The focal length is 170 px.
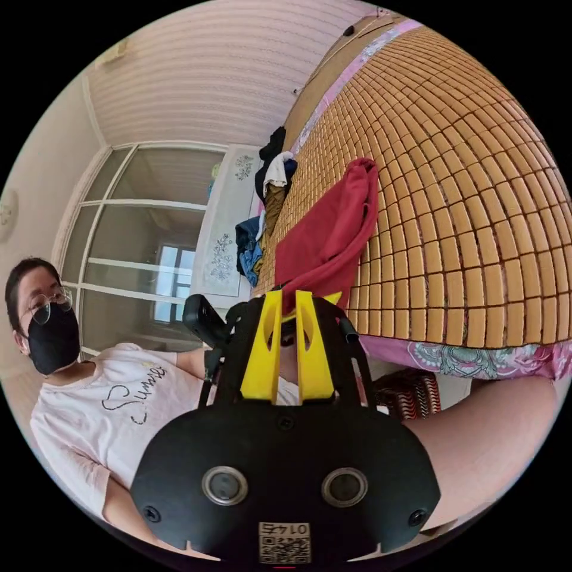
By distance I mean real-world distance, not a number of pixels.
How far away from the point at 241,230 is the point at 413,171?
1.042 metres

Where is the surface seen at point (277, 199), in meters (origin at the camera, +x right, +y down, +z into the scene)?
(-0.045, -0.460, 0.769)

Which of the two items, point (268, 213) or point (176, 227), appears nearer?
point (268, 213)

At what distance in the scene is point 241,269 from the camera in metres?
1.212

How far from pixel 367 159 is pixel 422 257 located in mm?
208

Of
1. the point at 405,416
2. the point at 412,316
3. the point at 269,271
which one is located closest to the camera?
the point at 412,316

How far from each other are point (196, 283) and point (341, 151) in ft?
4.522

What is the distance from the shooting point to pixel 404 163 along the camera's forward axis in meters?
0.176

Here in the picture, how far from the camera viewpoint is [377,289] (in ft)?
0.769

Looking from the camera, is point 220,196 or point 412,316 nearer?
point 412,316

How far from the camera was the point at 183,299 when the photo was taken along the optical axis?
1.401 m

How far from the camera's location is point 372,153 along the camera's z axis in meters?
0.238

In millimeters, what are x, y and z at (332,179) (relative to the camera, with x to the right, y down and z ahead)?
(124, -306, 387)

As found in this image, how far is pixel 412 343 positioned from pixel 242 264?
1.135 m

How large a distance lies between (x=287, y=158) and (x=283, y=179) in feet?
0.594

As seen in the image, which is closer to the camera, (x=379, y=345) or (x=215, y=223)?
(x=379, y=345)

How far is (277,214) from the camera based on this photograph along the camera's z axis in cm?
83.4

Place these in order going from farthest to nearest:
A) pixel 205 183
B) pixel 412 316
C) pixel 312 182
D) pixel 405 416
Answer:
pixel 205 183
pixel 312 182
pixel 405 416
pixel 412 316

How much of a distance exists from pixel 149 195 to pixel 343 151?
2.088 meters

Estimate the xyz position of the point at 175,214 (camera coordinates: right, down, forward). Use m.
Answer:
(-1.144, -0.790, 1.385)

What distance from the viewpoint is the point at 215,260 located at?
1.363 metres

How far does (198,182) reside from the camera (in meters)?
1.532

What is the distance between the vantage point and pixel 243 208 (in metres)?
1.453
